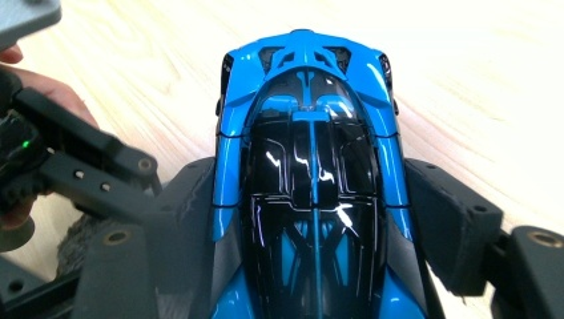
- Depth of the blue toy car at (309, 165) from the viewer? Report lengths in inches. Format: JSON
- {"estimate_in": 3.0}
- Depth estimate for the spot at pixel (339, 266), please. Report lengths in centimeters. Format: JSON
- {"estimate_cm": 7.2}
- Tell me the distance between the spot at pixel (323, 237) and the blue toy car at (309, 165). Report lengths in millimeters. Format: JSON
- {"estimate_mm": 19}
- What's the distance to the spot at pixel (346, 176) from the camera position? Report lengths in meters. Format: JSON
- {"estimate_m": 0.078}
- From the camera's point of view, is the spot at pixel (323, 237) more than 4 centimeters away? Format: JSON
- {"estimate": true}
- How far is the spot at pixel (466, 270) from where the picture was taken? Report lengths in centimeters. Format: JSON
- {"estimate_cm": 6.6}
